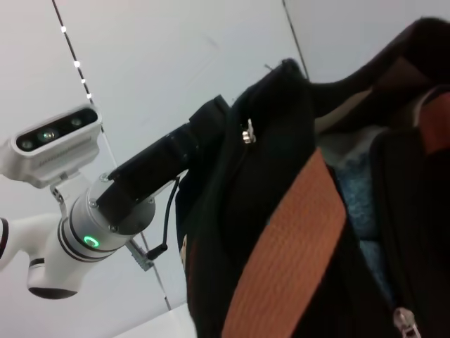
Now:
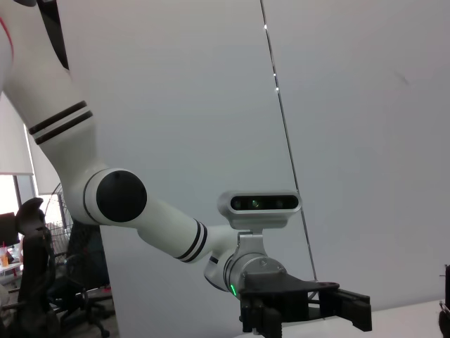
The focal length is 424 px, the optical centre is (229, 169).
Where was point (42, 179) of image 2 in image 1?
out of view
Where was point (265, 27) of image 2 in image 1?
out of view
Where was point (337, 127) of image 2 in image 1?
[152, 100]
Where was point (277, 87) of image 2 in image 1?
[75, 60]
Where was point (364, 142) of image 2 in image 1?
[183, 113]
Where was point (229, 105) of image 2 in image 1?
[18, 85]
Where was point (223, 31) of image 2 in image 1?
out of view
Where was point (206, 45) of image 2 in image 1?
out of view
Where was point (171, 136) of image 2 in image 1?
out of view
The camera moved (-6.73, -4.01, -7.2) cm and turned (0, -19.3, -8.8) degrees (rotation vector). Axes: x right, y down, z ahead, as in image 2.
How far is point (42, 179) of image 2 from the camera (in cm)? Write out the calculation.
Same point in image 1: out of view, so can't triangulate
Depth: about 365.4 cm
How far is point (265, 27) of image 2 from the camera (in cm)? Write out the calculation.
Same point in image 1: out of view, so can't triangulate
Depth: about 81.9 cm
